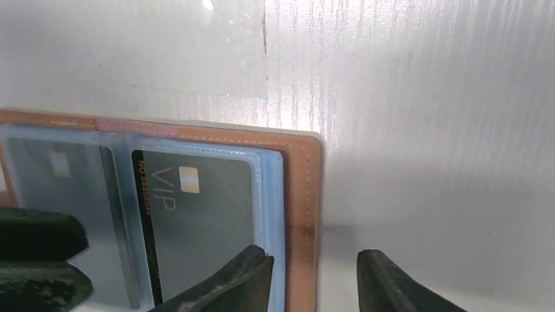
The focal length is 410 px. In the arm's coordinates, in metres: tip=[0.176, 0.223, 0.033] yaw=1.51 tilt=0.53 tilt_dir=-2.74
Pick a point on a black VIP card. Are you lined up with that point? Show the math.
Black VIP card: at (195, 198)
Where the gripper would land: (327, 230)
Gap right in the image ~ -0.056 m
Gap up in the image ~ 0.011 m
Image right, in the arm's axes = (cos(yaw), sin(yaw)) = (cos(1.51), sin(1.51)) = (0.061, 0.998)
Image up, in the arm's axes = (-sin(yaw), cos(yaw)) = (-0.998, 0.061)
Move = gap right * image right + gap up * image up = -0.056 * (0.061, 0.998) + 0.011 * (-0.998, 0.061) = (-0.014, -0.055) m
New position = tip + move = (0.176, 0.223) + (-0.014, -0.055) = (0.162, 0.168) m
Length of the move = sqrt((-0.014)**2 + (-0.055)**2) = 0.057 m
Lined up (within 0.02 m)? 0.057 >= 0.02, so no
